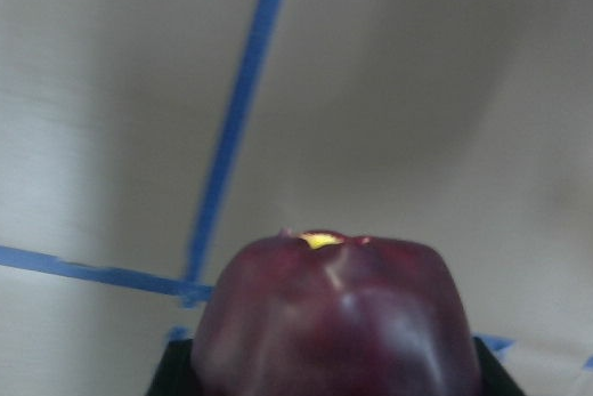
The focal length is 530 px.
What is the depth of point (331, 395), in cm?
13.3
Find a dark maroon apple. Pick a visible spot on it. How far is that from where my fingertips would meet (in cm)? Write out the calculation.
Where the fingertips would meet: pixel (322, 358), depth ≈ 16.0 cm
Dark maroon apple: pixel (332, 337), depth ≈ 13.7 cm
Ahead = object depth - fingertip depth = 13.7 - 16.0 = -2.3 cm
Right of the fingertips ≈ 0.1 cm
Down from the fingertips ≈ -1.4 cm
Distance = √(ahead² + right² + down²) = √((-2.3)² + 0.1² + (-1.4)²) = 2.7 cm
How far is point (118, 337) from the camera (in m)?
0.278
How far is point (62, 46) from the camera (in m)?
0.225
